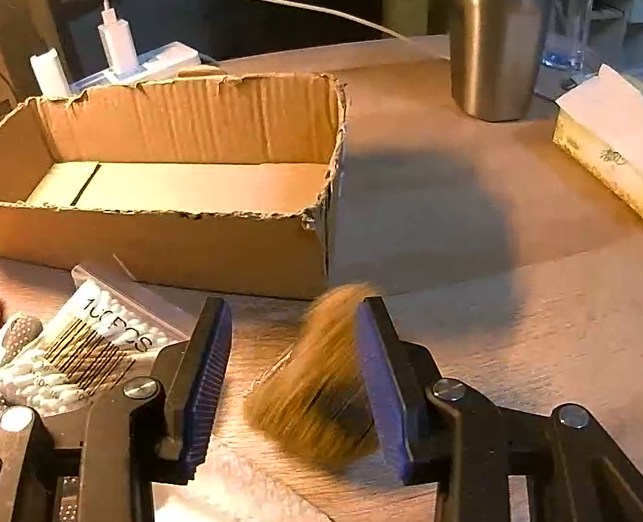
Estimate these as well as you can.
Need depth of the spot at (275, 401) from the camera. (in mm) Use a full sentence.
The spot at (275, 401) has a depth from the camera of 143 mm.
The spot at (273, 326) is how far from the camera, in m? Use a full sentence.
The spot at (273, 326) has a depth from the camera of 0.214 m.
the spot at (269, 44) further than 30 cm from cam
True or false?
true
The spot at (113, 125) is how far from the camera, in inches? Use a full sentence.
The spot at (113, 125) sits 11.3 in from the camera.
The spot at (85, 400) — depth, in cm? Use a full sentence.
Seen from the camera, the spot at (85, 400) lies at a depth of 15.0 cm.
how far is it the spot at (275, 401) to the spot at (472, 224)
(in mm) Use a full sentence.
The estimated distance from the spot at (472, 224) to the spot at (275, 401) is 167 mm.
